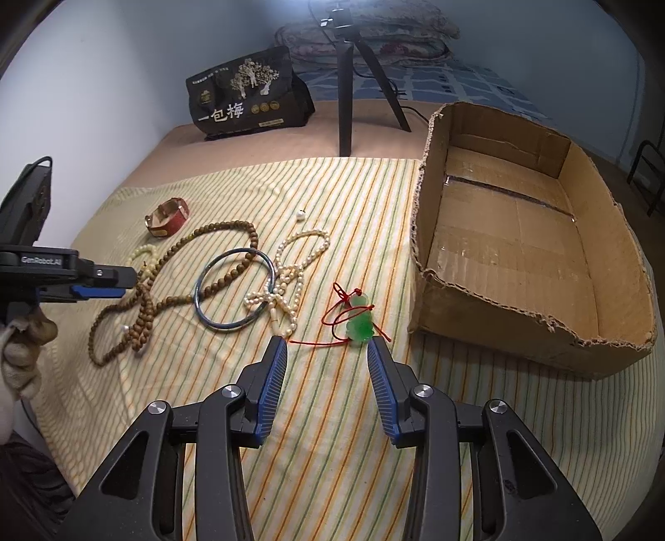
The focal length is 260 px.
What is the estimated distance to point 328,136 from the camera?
1.087ft

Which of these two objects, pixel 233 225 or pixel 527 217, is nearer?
pixel 527 217

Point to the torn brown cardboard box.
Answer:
[615, 266]

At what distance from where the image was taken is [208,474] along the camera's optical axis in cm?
4.0

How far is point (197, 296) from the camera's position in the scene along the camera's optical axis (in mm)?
187

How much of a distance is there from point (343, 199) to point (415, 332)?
0.461ft

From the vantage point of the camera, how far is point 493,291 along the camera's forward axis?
144 mm

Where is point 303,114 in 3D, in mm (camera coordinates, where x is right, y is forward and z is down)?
(-40, 368, -274)

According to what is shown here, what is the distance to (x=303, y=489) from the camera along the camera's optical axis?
104 millimetres

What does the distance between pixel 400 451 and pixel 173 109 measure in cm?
85.0

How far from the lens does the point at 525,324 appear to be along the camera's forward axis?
0.257ft

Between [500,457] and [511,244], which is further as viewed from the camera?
[511,244]

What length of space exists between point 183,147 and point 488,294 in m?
0.607

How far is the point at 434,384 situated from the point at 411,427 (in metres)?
0.075

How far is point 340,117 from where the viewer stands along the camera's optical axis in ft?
0.897

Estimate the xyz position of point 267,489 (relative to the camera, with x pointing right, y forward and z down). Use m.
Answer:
(-0.034, 0.106, 0.121)

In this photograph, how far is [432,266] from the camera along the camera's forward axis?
0.163 meters

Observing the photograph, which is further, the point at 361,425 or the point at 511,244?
the point at 511,244
